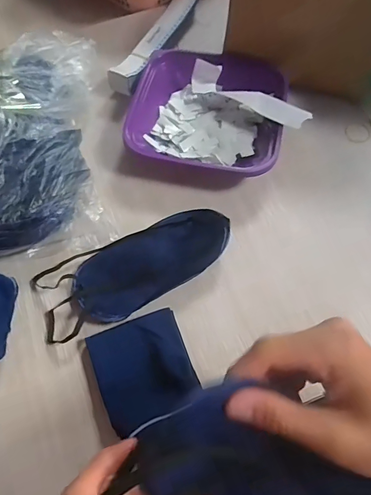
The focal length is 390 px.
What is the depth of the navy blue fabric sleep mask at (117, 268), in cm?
41.1
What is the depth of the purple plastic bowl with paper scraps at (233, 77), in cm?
49.5
